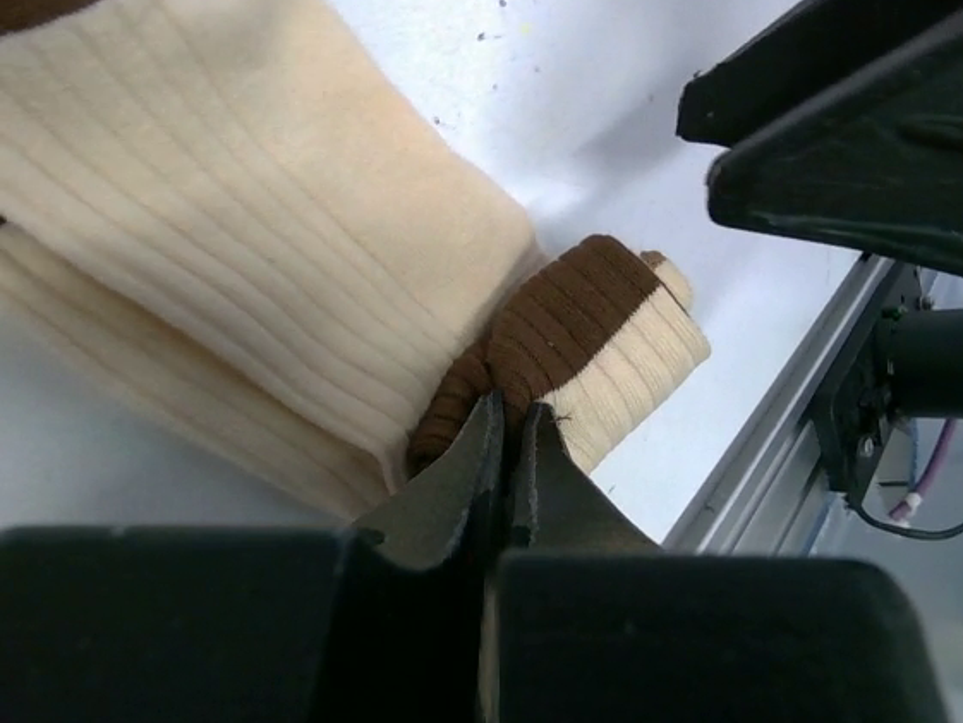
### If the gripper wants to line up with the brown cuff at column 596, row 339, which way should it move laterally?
right

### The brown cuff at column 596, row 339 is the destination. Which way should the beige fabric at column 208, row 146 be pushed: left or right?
right

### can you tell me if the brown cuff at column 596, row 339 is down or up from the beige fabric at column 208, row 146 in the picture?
down

